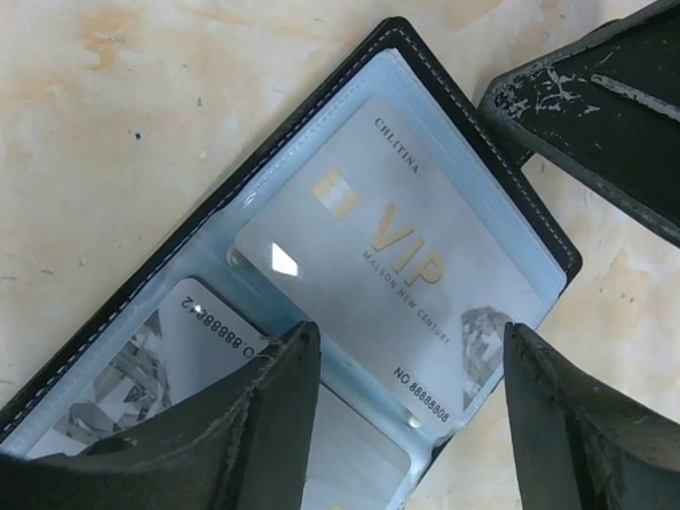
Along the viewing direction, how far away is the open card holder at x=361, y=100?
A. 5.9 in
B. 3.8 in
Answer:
A.
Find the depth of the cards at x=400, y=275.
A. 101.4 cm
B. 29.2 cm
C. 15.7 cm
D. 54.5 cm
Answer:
C.
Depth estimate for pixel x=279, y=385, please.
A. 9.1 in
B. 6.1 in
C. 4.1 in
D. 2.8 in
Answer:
C.
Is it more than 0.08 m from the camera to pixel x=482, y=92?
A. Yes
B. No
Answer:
A.
